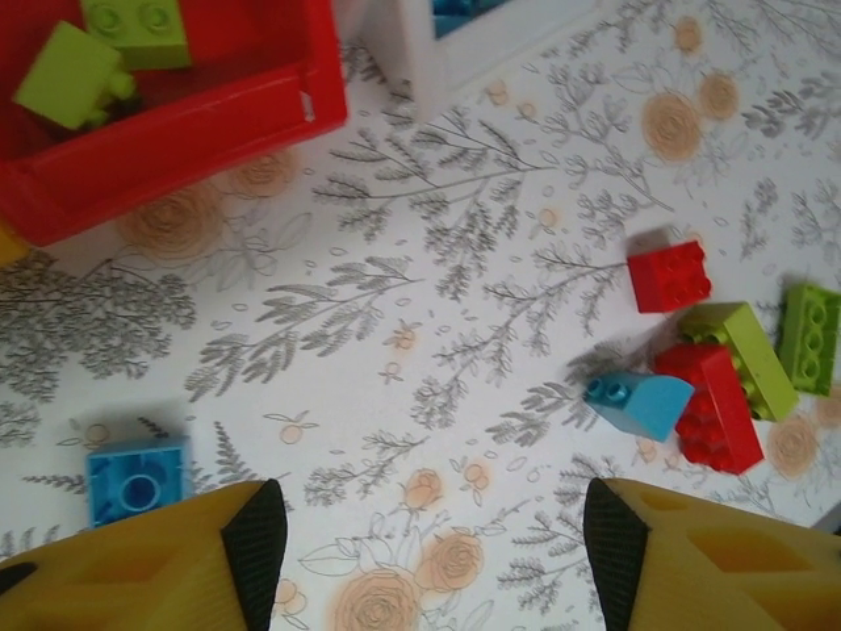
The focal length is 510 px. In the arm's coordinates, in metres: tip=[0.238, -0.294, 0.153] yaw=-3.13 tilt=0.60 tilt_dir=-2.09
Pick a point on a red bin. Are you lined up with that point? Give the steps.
Red bin: at (184, 125)
Spot straight below the gripper: (331, 413)
Error right in the image ≈ -0.055 m
Error up in the image ≈ 0.104 m
Image right, in the arm's axes = (cos(yaw), sin(yaw)) = (cos(-3.13), sin(-3.13)) = (-1.000, -0.012)
Image up, in the arm's axes = (-sin(yaw), cos(yaw)) = (0.012, -1.000)
Move = error right × image right + error up × image up = -0.055 × (-1.000, -0.012) + 0.104 × (0.012, -1.000) = (0.056, -0.103) m
Target = tip + move = (0.238, -0.294) + (0.056, -0.103) = (0.294, -0.397) m
Length of the move = √(0.056² + (-0.103)²) = 0.117 m
Lined up (within 0.02 m)? 0.117 ≥ 0.02, so no
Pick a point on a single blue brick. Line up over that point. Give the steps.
Single blue brick: at (138, 480)
Spot straight below the gripper: (331, 413)
Error right in the image ≈ -0.073 m
Error up in the image ≈ -0.018 m
Image right, in the arm's axes = (cos(yaw), sin(yaw)) = (cos(-3.13), sin(-3.13)) = (-1.000, -0.012)
Image up, in the arm's axes = (-sin(yaw), cos(yaw)) = (0.012, -1.000)
Move = error right × image right + error up × image up = -0.073 × (-1.000, -0.012) + (-0.018) × (0.012, -1.000) = (0.073, 0.019) m
Target = tip + move = (0.238, -0.294) + (0.073, 0.019) = (0.311, -0.275) m
Length of the move = √(0.073² + 0.019²) = 0.075 m
Lined up to begin with (within 0.02 m)? 0.075 ≥ 0.02, so no
